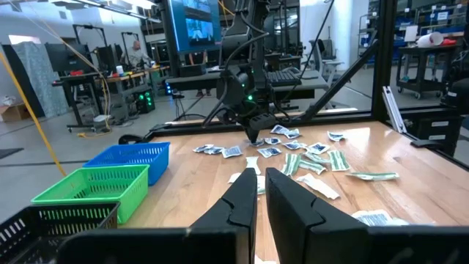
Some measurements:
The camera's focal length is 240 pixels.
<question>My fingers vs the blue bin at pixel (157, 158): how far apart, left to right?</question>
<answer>Left 174 millimetres.</answer>
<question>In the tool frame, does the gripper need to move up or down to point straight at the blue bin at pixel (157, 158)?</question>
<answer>Down.</answer>
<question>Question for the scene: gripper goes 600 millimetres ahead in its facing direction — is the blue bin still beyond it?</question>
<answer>No.</answer>
